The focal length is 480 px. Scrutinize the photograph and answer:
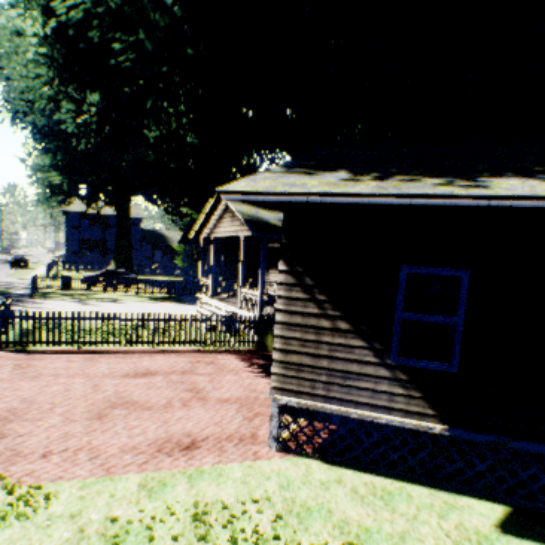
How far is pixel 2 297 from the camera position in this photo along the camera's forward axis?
2920 cm

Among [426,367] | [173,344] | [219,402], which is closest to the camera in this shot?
[426,367]

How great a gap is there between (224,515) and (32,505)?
256 centimetres

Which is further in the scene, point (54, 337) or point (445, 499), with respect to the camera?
point (54, 337)

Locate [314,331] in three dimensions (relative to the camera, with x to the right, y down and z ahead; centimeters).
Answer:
(75, 108, 820)

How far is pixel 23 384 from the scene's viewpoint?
11.6 m

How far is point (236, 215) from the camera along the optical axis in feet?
75.5

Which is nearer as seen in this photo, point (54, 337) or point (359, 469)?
point (359, 469)

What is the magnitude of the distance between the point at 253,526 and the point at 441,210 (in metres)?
5.35

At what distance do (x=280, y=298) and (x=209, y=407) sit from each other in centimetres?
390

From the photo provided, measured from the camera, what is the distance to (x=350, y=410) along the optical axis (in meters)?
7.85

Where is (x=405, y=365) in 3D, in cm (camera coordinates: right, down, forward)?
(218, 156, 760)

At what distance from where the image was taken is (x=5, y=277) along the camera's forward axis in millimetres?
45060

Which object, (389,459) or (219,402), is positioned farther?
(219,402)

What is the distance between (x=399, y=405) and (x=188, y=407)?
515 cm

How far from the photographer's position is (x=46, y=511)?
5957 millimetres

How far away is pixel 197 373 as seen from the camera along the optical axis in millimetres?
13939

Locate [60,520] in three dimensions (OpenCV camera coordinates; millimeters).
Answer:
(-2727, 3214, 5767)

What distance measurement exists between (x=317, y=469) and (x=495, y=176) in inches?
212

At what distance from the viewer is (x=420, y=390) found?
24.6 ft

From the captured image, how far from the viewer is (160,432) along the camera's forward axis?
9005 mm

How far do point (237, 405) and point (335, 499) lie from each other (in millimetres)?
4594

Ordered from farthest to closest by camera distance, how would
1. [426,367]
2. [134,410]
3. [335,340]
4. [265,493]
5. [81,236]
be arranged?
[81,236], [134,410], [335,340], [426,367], [265,493]
